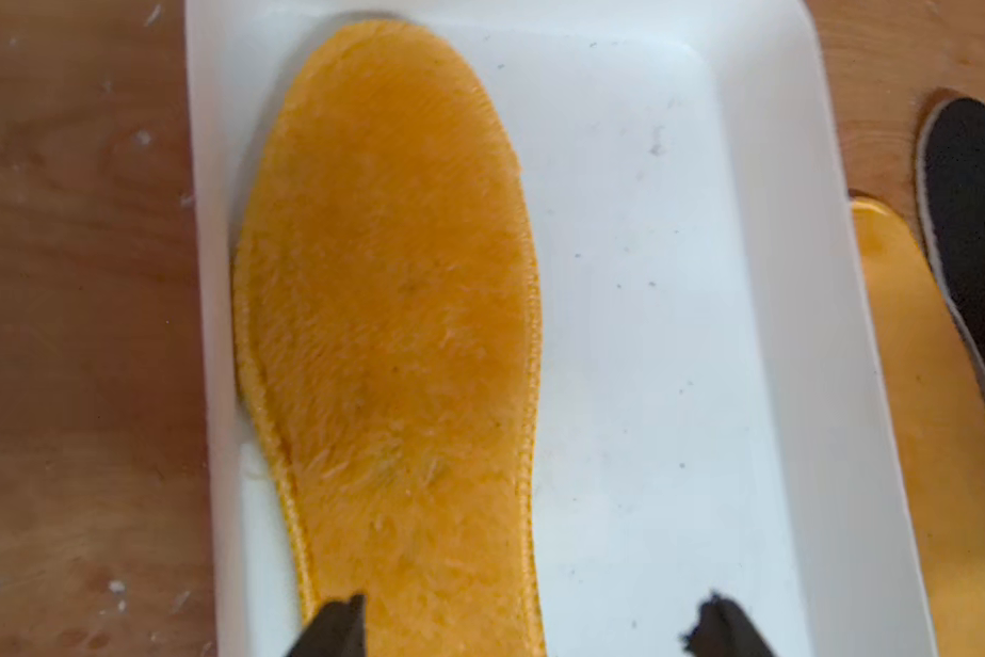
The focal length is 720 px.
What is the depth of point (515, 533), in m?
0.186
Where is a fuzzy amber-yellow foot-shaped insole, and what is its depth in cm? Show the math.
Location: (389, 303)
Edge pixels: (269, 464), (531, 450)
Apparent size = √((531 − 269)² + (464 − 450)²) = 262 px
Actual size ≈ 6.6 cm
Depth = focal length × actual size / apparent size = 720 × 6.6 / 262 = 18.1 cm
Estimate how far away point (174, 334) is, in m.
0.173
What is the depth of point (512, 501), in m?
0.187
